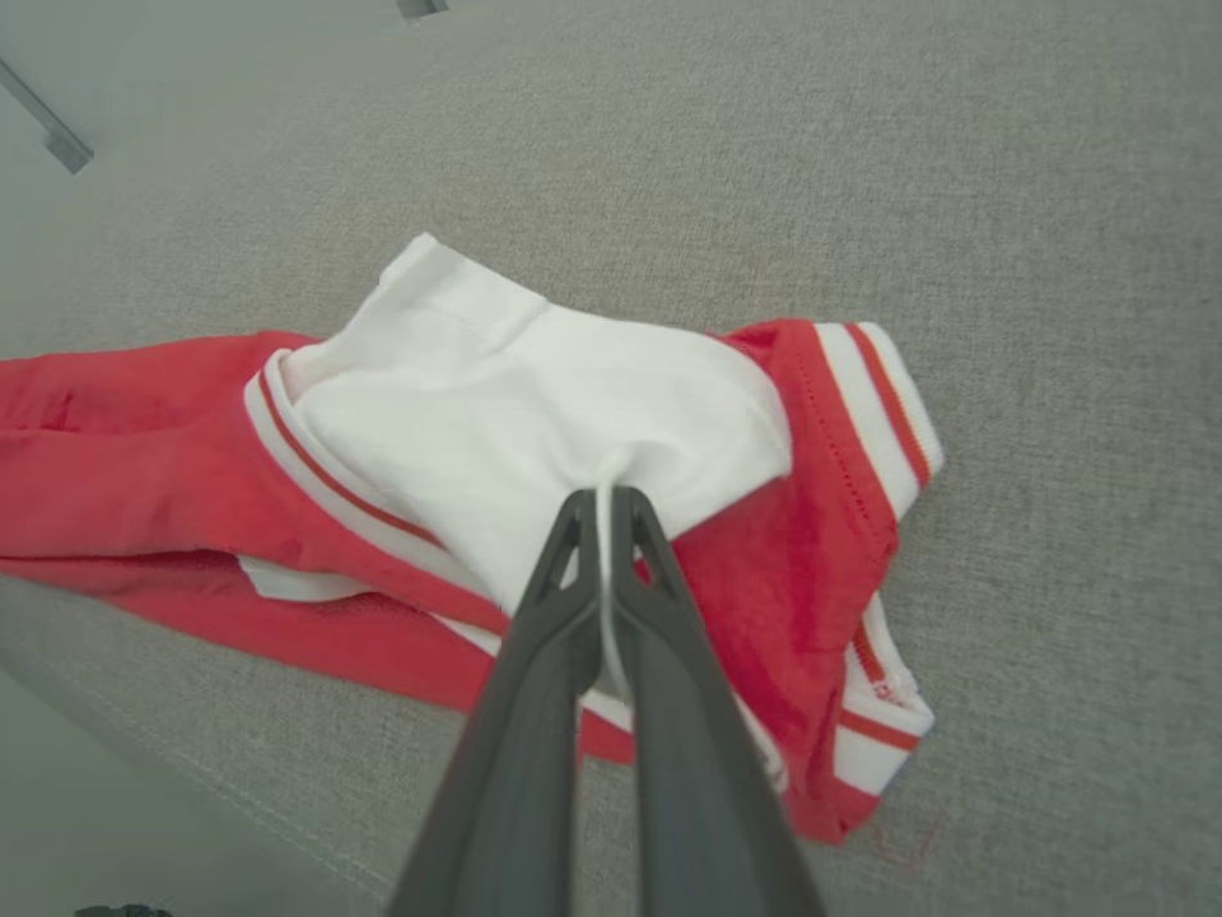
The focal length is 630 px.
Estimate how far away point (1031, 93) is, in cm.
18.0
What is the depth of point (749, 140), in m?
0.208
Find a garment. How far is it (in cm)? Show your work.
Pixel: (274, 485)
Opposite edges: (372, 684), (504, 278)
Span in the image = √((504 − 372)² + (684 − 278)²) = 427 px
Physical span ≈ 11.5 cm
Depth = focal length × physical span ÷ span in the image = 630 × 11.5 ÷ 427 = 17.0 cm
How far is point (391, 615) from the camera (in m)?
0.173
